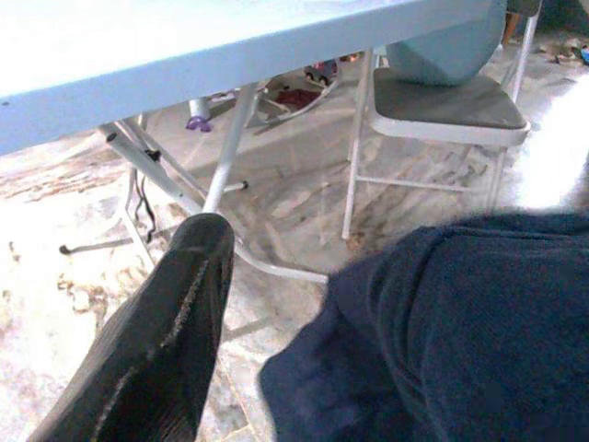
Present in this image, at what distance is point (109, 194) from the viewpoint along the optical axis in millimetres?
1221

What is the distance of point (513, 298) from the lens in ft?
0.209

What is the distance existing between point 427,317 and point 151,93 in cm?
30.7

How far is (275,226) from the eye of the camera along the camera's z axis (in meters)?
1.142

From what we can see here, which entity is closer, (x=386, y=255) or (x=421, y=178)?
(x=386, y=255)

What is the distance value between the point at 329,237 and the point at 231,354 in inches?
17.36

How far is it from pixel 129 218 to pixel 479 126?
0.874 metres

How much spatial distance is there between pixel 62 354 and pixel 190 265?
98.6cm

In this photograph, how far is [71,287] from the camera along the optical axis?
97.1 cm

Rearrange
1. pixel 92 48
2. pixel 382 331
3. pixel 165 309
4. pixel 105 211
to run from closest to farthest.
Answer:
pixel 165 309
pixel 382 331
pixel 92 48
pixel 105 211

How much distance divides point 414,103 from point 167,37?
71.2 cm

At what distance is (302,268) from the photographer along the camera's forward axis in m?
1.030

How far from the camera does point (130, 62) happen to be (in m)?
0.307

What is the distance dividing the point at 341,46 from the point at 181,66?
0.174m

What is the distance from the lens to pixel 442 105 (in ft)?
2.998

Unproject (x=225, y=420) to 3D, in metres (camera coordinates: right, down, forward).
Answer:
(-0.148, 0.418, 0.773)

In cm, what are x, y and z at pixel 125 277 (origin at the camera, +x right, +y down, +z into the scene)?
(-46.1, 15.6, 100.0)

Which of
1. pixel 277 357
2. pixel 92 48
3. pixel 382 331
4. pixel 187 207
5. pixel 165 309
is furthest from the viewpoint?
pixel 187 207

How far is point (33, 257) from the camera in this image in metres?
1.029

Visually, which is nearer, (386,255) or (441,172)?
(386,255)

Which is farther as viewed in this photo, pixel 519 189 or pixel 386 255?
pixel 519 189

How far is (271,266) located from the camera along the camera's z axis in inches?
36.76

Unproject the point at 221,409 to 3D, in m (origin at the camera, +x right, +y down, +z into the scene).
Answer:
(-0.160, 0.403, 0.787)
